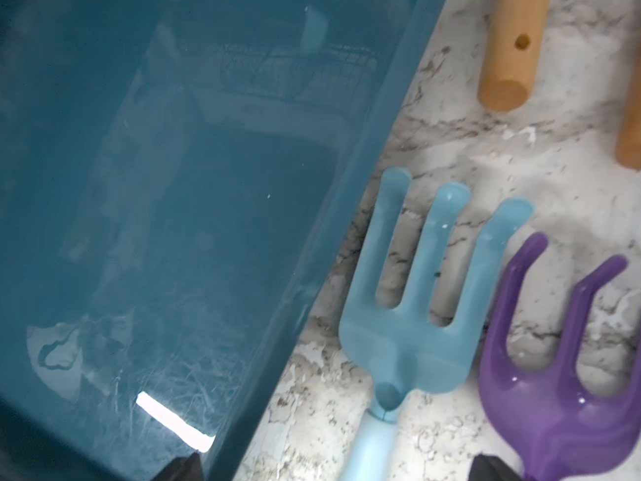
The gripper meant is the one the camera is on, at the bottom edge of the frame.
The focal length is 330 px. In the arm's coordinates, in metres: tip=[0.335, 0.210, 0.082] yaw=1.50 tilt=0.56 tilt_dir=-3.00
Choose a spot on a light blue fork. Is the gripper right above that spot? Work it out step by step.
Light blue fork: pixel (414, 355)
Going straight down, the gripper lands at: (346, 409)
Offset right in the picture ≈ 0.032 m
Offset up in the picture ≈ 0.027 m
Picture right, in the arm's axes = (cos(yaw), sin(yaw)) = (cos(1.50), sin(1.50)) = (0.071, 0.997)
Picture up, in the arm's axes = (-sin(yaw), cos(yaw)) = (-0.997, 0.071)
Move = offset right × picture right + offset up × picture up = 0.032 × (0.071, 0.997) + 0.027 × (-0.997, 0.071) = (-0.025, 0.034) m
Goal = tip + move = (0.335, 0.210) + (-0.025, 0.034) = (0.310, 0.244) m
Length of the move = √((-0.025)² + 0.034²) = 0.042 m
Lined up (within 0.02 m)? 0.042 ≥ 0.02, so no
